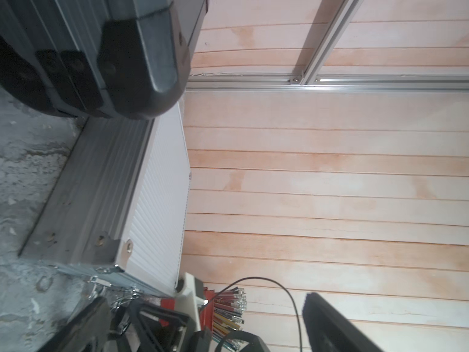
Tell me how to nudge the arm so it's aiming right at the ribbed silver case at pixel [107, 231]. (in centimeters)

6.4 cm to the left / 0.5 cm up

